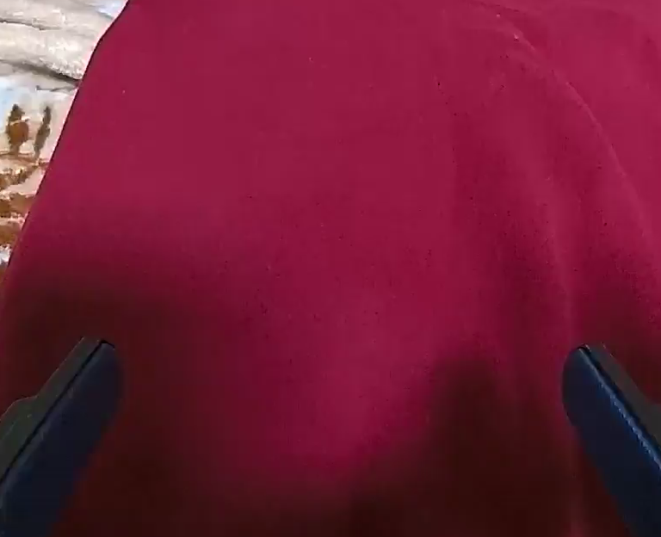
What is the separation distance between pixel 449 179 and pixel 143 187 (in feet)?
0.33

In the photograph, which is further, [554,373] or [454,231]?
[454,231]

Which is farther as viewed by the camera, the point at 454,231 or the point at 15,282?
the point at 454,231

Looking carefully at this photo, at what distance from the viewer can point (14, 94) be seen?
0.19 meters

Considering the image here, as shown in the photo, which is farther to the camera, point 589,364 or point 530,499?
point 530,499

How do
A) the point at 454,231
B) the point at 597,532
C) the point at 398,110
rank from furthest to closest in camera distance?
1. the point at 398,110
2. the point at 454,231
3. the point at 597,532

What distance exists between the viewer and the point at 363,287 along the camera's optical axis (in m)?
0.16

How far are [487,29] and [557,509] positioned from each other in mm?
192

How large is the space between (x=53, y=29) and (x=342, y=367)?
190 millimetres

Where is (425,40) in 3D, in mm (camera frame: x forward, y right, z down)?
(205, 40, -95)

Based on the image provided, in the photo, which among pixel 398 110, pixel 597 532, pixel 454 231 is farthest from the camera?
pixel 398 110

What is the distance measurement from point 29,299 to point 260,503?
0.288ft

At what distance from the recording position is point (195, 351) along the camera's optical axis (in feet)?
0.47

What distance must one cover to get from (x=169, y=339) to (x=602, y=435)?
0.11 m

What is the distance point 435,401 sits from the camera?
0.465ft

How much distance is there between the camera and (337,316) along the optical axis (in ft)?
0.50

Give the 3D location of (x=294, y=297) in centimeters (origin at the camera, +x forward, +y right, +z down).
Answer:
(15.3, -1.0, 0.8)

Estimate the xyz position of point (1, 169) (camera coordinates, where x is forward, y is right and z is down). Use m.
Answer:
(0.171, -0.125, -0.034)

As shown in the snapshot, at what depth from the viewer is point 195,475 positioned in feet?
0.42

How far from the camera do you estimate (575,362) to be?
10.9 cm

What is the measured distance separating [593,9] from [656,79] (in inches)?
2.08

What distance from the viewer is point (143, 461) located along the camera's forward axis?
0.13 meters

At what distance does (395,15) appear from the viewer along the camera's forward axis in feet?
0.69
